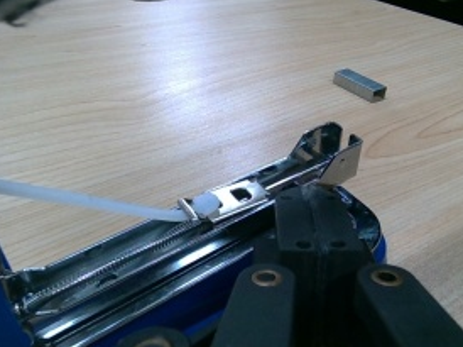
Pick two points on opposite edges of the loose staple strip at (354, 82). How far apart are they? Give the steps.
Real size ~ 3.7 cm
Endpoints: (335, 72), (384, 97)
Apparent size = sqrt((384 - 335)**2 + (97 - 72)**2) = 55 px
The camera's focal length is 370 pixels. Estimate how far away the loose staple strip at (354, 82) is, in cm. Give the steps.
Depth = focal length * real size / apparent size = 370 * 3.7 / 55 = 24.9 cm
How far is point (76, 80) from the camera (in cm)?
24.3
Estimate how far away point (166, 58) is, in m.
0.280
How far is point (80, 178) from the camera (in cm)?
16.3
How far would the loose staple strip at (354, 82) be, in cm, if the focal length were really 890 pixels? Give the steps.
Depth = focal length * real size / apparent size = 890 * 3.7 / 55 = 59.9 cm
